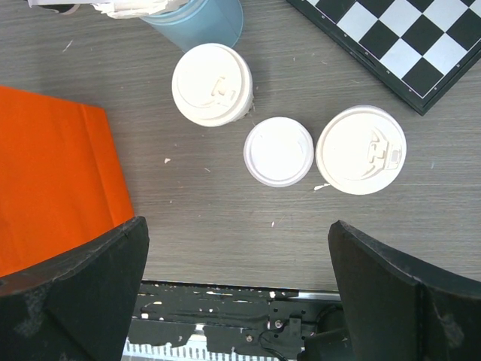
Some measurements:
- sideways move needed to align with the orange bag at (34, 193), in millimeters?
- left by 218 mm
- How far should the hand move laterally to line up with the white cup at (211, 75), in millimeters?
- left by 31 mm
- Give me the range from the camera to the round white plastic lid at (361, 144). [millimeters]
- about 325 mm
- Let me know the depth of the orange bag. [millimeters]
- about 340 mm
- Give the along-axis distance from the fingertip plane to the white cup at (211, 75). [millimeters]
- about 231 mm
